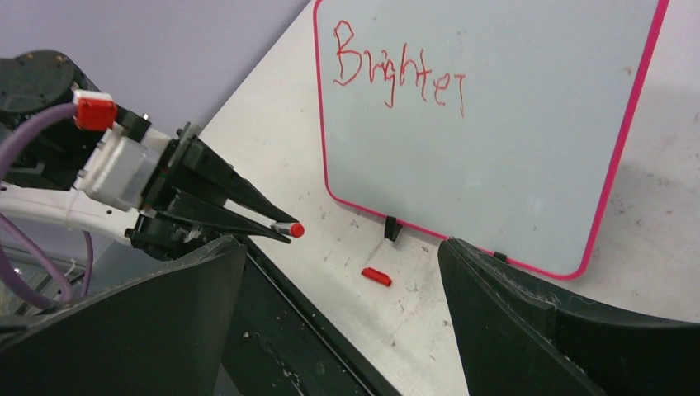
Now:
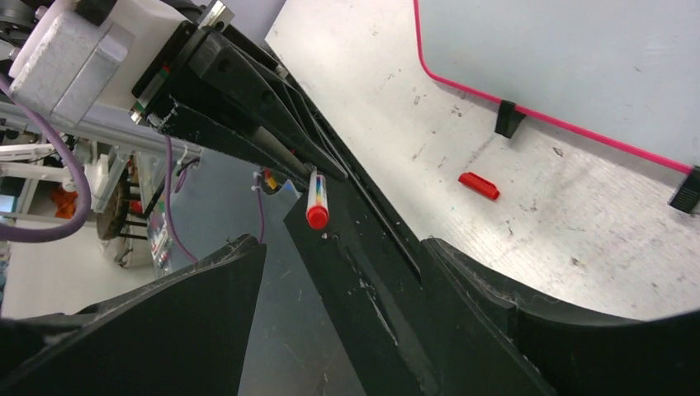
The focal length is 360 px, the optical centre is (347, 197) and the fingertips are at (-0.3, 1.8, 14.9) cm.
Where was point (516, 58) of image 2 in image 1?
[393, 188]
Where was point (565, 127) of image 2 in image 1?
[427, 232]
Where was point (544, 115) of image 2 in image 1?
[414, 225]
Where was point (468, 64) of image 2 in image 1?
[361, 191]
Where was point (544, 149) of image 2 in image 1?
[417, 248]
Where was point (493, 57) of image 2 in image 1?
[378, 187]
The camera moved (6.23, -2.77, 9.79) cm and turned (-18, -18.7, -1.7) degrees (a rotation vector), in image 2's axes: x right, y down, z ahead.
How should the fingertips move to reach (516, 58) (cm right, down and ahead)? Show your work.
Same point in image 1: (393, 188)
Lens distortion: small, but the parallax is too slight for a reliable depth
Estimated depth ≈ 29.2 cm
Right of the camera ≈ 13.9 cm
Down from the camera ≈ -11.5 cm
From the fingertips = (right, down, depth) - fingertips = (13.9, -11.5, 29.2) - (-0.3, 1.8, 14.9) = (14.2, -13.3, 14.3) cm
If I closed now, would that point be between the fingertips? no
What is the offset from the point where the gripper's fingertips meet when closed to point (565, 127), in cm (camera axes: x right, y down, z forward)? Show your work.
Same point in image 1: (427, 232)
Lens distortion: small
With the camera's turn undone = (427, 232) rotated by (18, 18.7, 1.7) degrees = (570, 118)
Shift in y = 118 - 127 = -9 px, too small to triangulate
Estimated depth ≈ 28.6 cm
Right of the camera ≈ 17.5 cm
Down from the camera ≈ -5.6 cm
From the fingertips = (right, down, depth) - fingertips = (17.5, -5.6, 28.6) - (-0.3, 1.8, 14.9) = (17.8, -7.4, 13.7) cm
If I closed now, would that point be between the fingertips? no
